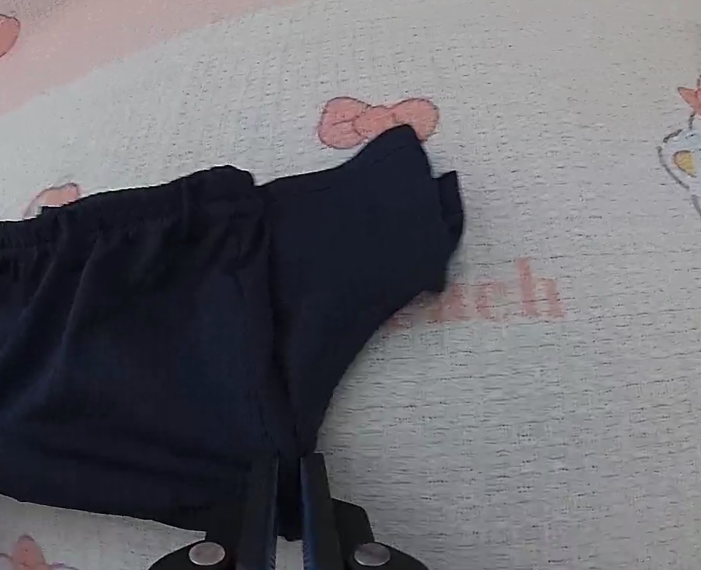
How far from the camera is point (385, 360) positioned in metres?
0.162

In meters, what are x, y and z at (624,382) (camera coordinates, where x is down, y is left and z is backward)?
(0.030, -0.103, -0.142)

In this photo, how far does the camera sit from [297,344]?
0.494 feet

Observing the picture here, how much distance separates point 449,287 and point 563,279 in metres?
0.047

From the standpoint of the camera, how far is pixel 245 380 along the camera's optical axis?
14.6 centimetres

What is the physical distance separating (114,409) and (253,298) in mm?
68

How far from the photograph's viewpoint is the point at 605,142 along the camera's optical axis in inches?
7.40

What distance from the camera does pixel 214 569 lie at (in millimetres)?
64

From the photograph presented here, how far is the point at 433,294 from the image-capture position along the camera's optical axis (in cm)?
16.9

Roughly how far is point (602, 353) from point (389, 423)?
0.085m

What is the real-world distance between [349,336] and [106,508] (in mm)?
116

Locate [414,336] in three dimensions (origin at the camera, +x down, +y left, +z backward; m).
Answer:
(0.018, -0.024, -0.164)

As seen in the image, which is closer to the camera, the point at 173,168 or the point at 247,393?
the point at 247,393

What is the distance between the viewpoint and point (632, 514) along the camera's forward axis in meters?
0.124

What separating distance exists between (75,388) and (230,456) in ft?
0.234

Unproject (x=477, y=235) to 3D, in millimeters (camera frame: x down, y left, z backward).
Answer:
(-21, -52, -178)

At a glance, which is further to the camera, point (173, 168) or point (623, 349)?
point (173, 168)

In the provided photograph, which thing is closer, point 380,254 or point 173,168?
point 380,254

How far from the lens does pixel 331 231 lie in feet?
0.554

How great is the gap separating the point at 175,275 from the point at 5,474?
122mm

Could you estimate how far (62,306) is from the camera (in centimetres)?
17.5
